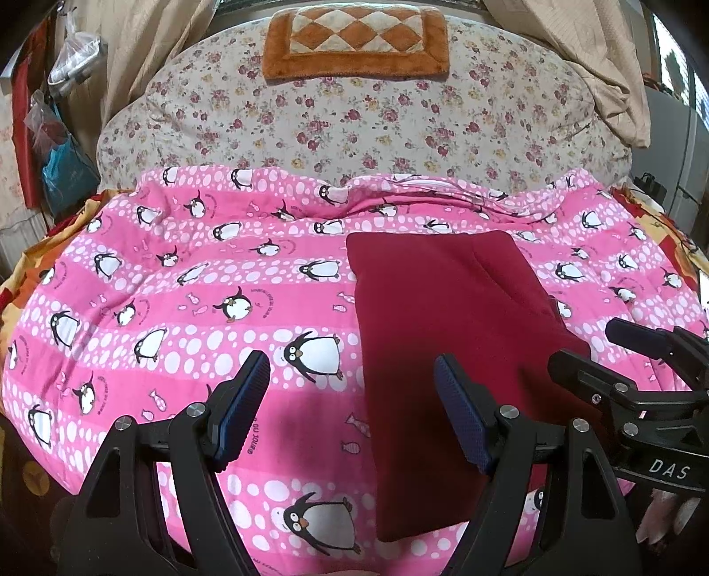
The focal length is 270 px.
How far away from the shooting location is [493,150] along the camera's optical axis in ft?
1.558

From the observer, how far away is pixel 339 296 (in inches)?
11.66

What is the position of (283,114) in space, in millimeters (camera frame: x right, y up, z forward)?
(-138, 363, 466)

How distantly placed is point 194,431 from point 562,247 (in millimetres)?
577

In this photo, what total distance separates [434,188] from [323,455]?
0.433m

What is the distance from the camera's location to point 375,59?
0.410 m

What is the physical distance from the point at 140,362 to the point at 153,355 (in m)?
0.020

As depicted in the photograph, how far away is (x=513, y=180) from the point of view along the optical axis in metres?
0.481

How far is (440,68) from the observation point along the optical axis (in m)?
0.404

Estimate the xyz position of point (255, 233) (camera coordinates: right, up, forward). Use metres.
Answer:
(-0.168, 0.099, 0.452)

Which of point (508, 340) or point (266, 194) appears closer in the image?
point (508, 340)

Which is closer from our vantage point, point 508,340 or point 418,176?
point 508,340

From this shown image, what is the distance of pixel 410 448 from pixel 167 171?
652 mm

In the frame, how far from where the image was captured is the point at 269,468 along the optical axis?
0.164 metres

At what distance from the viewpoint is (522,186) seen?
0.481 m

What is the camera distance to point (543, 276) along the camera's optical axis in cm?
32.2

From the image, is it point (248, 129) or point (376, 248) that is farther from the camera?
point (248, 129)

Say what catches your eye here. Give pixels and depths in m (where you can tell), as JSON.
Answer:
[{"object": "small mat", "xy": [354, 42]}, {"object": "folded maroon garment", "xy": [443, 346], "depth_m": 0.171}, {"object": "pink penguin quilt", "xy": [177, 310], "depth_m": 0.282}, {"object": "large cushion", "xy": [354, 119], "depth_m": 0.466}]
